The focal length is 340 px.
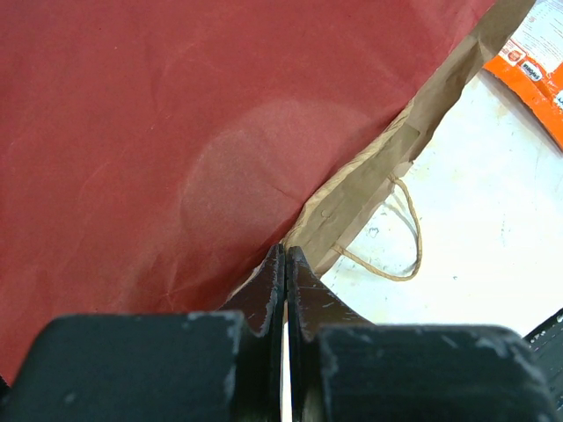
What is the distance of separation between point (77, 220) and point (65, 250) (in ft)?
0.05

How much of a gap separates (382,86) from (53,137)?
0.16 metres

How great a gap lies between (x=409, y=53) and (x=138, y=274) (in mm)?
162

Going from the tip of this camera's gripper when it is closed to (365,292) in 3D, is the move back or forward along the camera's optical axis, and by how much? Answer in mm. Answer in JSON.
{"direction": "forward", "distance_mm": 162}

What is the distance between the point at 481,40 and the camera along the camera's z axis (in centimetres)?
17.9

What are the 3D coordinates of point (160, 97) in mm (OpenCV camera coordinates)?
(-60, -55, 164)

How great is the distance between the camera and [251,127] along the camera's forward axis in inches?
6.25

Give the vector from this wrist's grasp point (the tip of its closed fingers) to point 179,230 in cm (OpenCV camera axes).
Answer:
(-4.9, -1.1, 0.4)

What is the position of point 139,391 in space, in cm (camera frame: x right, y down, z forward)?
(-1.3, 1.6, 3.0)

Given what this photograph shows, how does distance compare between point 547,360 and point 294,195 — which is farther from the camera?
point 547,360

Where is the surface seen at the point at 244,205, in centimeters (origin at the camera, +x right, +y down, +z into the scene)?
(-1.8, -0.3, 15.2)

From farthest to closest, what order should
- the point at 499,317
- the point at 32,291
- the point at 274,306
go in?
1. the point at 499,317
2. the point at 32,291
3. the point at 274,306

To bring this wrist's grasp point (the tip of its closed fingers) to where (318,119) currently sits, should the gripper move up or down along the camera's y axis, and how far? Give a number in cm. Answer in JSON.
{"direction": "up", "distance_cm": 6.2}

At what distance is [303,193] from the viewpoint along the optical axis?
0.15 metres

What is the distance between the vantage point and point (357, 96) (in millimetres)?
161

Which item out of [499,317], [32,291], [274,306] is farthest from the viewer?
[499,317]

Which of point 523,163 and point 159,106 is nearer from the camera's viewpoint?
point 159,106

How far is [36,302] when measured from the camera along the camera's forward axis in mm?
150

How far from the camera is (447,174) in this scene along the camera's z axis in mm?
326

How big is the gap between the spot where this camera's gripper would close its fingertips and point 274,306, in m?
0.06

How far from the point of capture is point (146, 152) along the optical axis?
0.527ft

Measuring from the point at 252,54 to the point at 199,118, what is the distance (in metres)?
0.04

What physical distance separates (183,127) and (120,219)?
0.05 metres

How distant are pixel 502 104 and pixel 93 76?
0.35 meters

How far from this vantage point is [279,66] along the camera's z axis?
0.16 meters

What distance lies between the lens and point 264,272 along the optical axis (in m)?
0.11

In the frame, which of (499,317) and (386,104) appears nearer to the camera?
(386,104)
